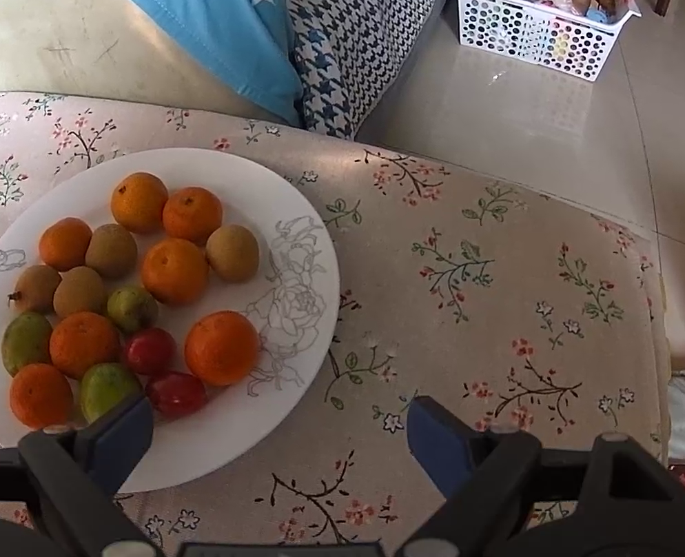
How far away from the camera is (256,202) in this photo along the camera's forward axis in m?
0.279

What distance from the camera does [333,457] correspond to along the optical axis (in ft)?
0.701

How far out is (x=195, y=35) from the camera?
0.286 metres

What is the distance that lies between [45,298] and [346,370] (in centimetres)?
15.4

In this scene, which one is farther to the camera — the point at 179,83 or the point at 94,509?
the point at 179,83

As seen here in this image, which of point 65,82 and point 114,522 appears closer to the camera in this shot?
point 114,522

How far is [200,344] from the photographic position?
0.687 feet

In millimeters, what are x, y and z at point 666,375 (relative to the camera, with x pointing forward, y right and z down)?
(240, 181, 52)

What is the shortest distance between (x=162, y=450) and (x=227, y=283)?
3.55 inches

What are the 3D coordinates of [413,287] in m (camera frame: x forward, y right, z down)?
(0.266, 0.037, 0.005)

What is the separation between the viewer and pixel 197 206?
25.3cm

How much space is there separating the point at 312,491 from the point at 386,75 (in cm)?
58.2

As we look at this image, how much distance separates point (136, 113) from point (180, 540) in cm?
28.3

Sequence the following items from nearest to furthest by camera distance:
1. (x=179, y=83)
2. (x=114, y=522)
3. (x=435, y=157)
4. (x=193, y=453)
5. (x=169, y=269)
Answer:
(x=114, y=522), (x=193, y=453), (x=169, y=269), (x=179, y=83), (x=435, y=157)

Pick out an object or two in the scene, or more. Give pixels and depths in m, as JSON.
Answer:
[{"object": "white basket", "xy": [535, 20], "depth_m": 0.963}, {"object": "floral-cloth table", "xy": [479, 302], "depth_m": 0.262}, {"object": "white plate", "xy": [287, 261], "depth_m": 0.257}]

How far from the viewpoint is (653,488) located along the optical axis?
71 millimetres

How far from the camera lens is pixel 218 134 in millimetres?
321

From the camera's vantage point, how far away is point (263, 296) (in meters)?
0.252
